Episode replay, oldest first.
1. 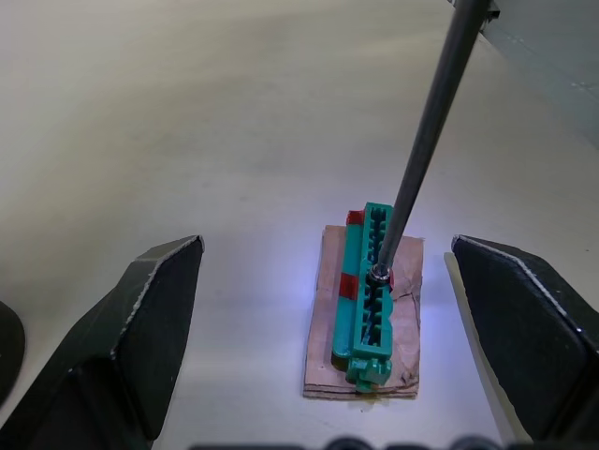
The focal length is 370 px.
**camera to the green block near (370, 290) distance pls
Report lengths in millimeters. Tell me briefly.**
Close to 86 mm.

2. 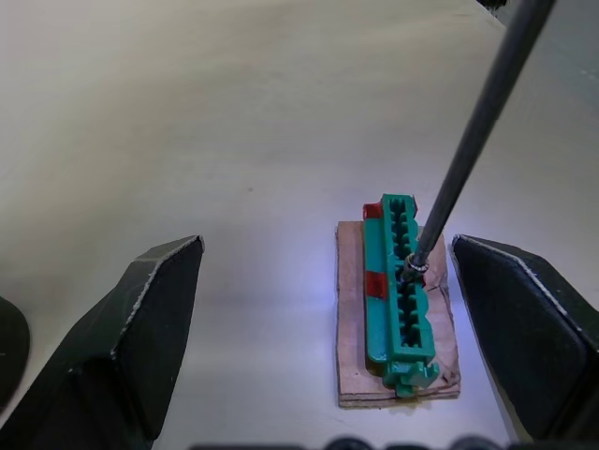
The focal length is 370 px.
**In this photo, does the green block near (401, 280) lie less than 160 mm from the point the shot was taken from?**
Yes

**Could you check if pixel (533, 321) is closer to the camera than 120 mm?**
Yes

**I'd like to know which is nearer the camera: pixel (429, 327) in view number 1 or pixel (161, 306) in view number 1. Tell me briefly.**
pixel (161, 306) in view number 1

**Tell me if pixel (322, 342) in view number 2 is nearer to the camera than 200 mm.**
Yes

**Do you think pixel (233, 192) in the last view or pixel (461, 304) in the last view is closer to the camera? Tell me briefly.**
Pixel (461, 304) in the last view is the nearer one.

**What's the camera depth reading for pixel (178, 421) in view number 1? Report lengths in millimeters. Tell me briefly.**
It's roughly 83 mm from the lens.

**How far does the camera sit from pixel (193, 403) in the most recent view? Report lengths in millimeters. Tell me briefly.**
Approximately 82 mm.

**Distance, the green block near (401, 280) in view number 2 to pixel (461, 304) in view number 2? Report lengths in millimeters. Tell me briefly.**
About 22 mm, straight-line.

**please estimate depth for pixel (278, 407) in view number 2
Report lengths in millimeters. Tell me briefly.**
Somewhere near 82 mm.

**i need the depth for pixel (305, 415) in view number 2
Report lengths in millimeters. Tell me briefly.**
I'd estimate 81 mm.

